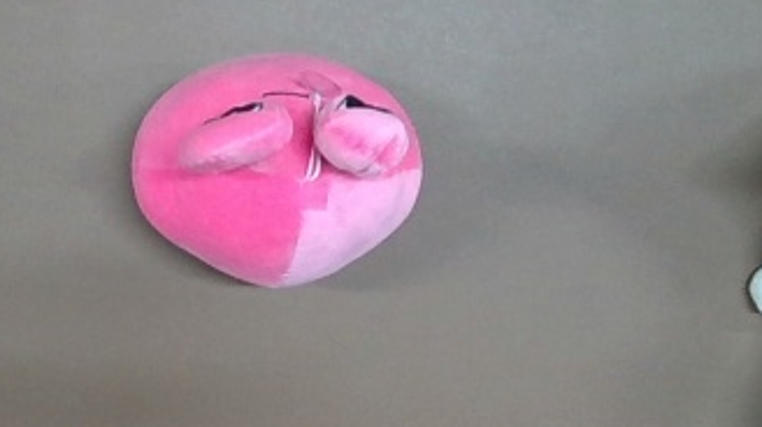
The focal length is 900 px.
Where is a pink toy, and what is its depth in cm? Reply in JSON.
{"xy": [277, 161], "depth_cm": 51.7}
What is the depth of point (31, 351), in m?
0.692
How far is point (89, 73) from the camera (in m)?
0.658
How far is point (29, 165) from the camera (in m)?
0.669
